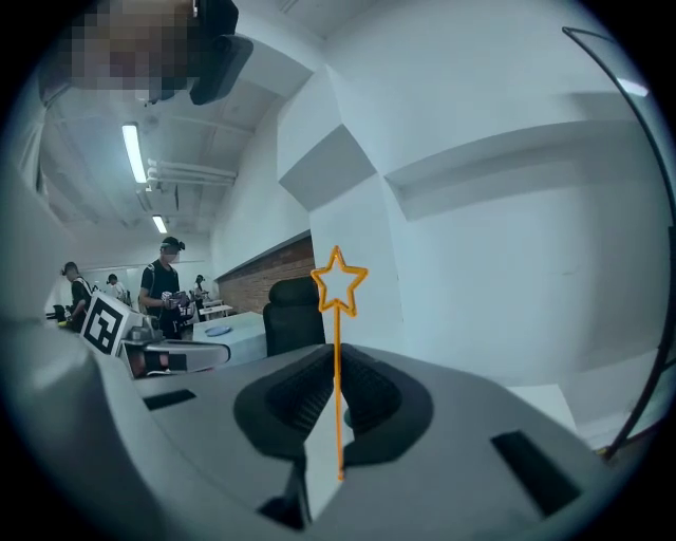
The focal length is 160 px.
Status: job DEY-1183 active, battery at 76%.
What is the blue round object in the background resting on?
The blue round object is on a white table.
Depth of the thin orange star stick at pixel (x=338, y=349) from the viewer (centimeters)?
About 10.3 centimetres
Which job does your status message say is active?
DEY-1183
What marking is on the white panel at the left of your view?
It has a black square marker with a white pattern inside it.
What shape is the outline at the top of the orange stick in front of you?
A five-pointed star
Need depth of the point at (x=270, y=185) from the camera. Give it in centimeters.
About 118.4 centimetres
